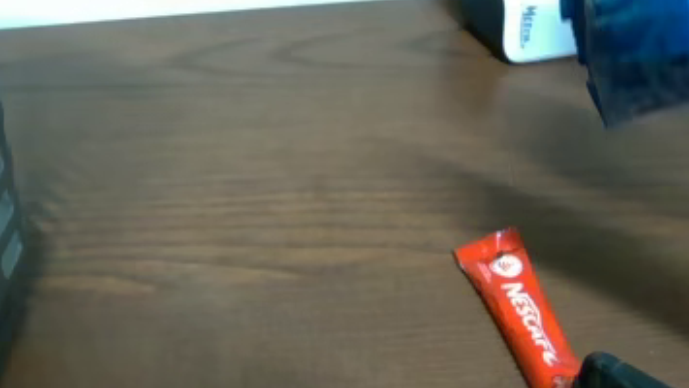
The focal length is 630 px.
what depth is the spot at (336, 196) at
1: 38.0 cm
2: 6.2 cm
3: 11.3 cm
4: 20.7 cm
1
Along the viewing direction, how far away is the spot at (682, 352)?
1: 6.4 cm
2: 30.8 cm
3: 14.0 cm
2
From the camera's viewpoint, is the spot at (262, 330) closer in than the spot at (59, 127)?
1: No
2: Yes
2
How far into the scene is the spot at (590, 20), counting from the camera?
1: 10.7 cm
2: 5.9 cm
3: 3.3 cm
4: 19.5 cm
4
If I'm looking through this camera, how far away is the spot at (105, 53)?
1: 51.0 cm
2: 26.5 cm
3: 98.1 cm
4: 188.8 cm
1
How distant is the spot at (682, 352) from the spot at (78, 340)?
1: 27.8 cm
2: 16.1 cm
1
